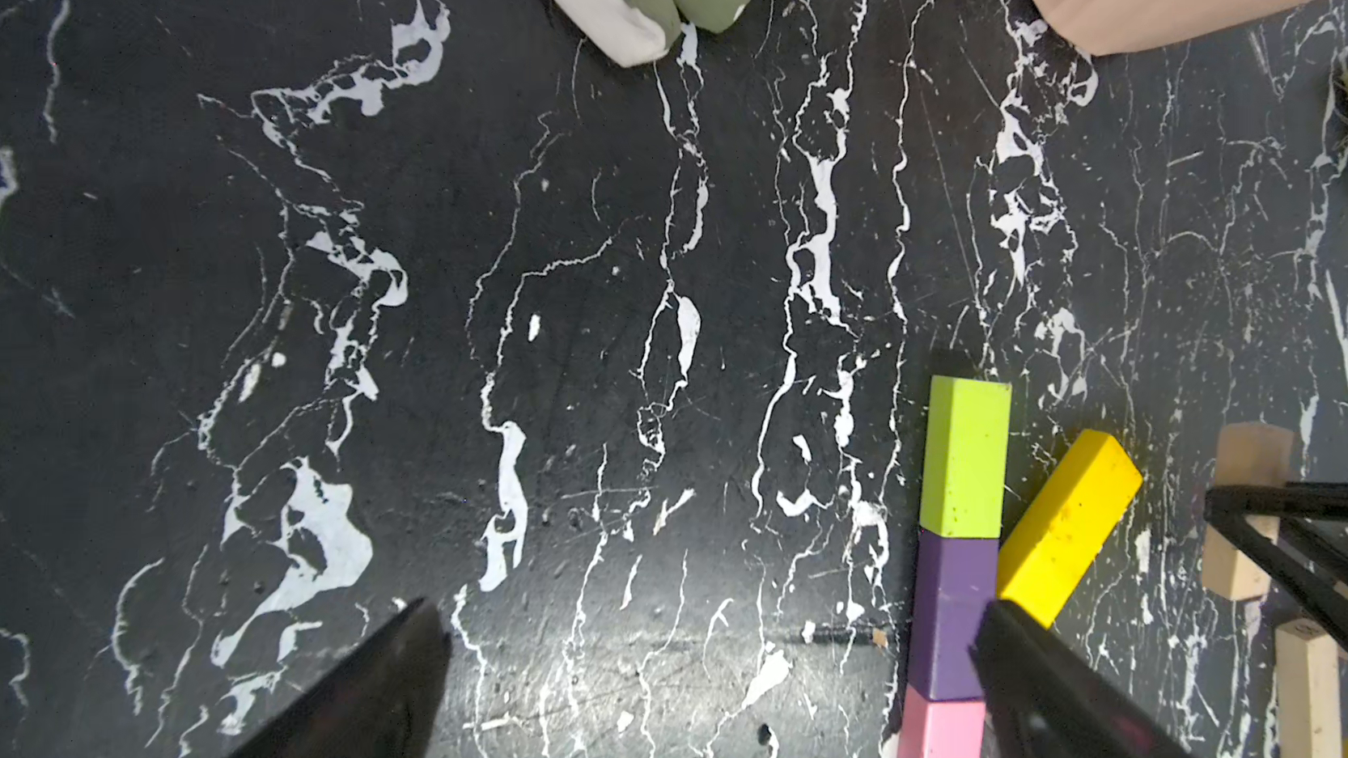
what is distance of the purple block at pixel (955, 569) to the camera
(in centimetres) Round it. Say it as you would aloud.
Twenty-two centimetres

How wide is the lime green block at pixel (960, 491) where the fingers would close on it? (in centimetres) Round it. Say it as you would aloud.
Three centimetres

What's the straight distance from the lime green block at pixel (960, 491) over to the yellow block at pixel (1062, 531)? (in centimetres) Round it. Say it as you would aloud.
Six centimetres

